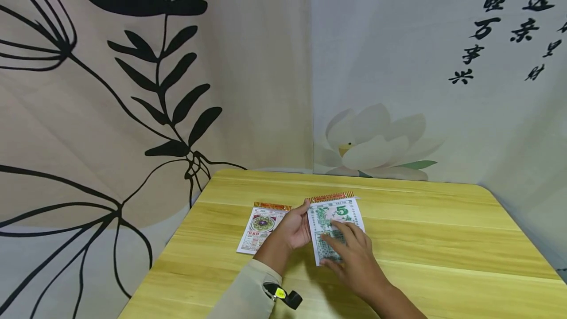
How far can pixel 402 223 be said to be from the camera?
63.0cm

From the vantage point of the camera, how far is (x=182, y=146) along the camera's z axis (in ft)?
2.159

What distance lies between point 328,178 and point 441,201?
1.211 ft

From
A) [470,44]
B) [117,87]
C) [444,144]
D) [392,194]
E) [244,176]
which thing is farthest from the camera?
[244,176]

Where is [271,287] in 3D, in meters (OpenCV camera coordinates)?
(-0.031, 0.265, 0.396)

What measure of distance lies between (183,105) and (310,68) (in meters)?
0.377

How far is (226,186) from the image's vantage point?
78.9 cm

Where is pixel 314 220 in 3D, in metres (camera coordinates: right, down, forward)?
(0.064, 0.161, 0.506)

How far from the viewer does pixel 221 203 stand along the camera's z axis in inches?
28.64

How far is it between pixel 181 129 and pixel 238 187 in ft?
0.964

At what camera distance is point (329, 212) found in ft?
1.686

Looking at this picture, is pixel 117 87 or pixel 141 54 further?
pixel 141 54

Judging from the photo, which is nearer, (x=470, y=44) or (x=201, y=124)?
(x=470, y=44)

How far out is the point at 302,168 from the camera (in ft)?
2.706

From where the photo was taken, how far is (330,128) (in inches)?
26.72

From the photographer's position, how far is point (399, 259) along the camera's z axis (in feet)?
1.761

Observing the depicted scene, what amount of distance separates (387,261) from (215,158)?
67.3cm

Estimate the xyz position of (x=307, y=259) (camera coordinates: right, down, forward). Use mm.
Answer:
(53, 290, 558)

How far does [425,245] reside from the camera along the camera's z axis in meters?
0.566

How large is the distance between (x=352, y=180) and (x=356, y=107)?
31.8cm

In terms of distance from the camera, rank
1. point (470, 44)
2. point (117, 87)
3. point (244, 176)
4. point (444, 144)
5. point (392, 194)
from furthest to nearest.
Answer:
point (244, 176) → point (392, 194) → point (444, 144) → point (470, 44) → point (117, 87)

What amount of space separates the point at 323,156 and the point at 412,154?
0.292 meters

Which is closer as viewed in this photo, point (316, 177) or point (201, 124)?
point (201, 124)
